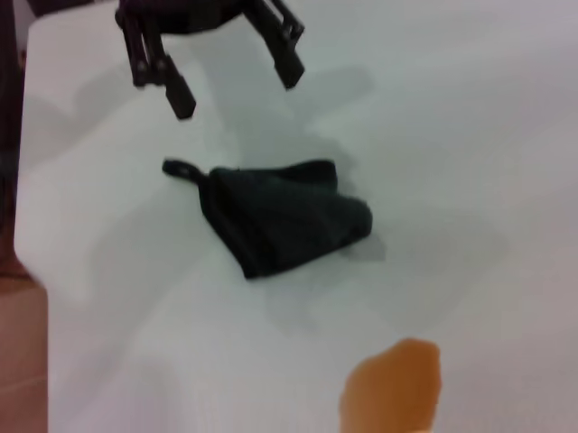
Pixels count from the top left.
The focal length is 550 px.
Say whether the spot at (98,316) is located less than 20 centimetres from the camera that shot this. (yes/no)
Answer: no
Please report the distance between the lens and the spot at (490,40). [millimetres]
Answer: about 512 millimetres
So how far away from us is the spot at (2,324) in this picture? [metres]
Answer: about 1.24 metres
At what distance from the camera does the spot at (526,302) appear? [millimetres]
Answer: about 316 millimetres
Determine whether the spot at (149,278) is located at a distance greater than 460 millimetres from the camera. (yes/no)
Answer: no
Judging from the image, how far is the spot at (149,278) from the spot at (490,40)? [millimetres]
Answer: about 379 millimetres
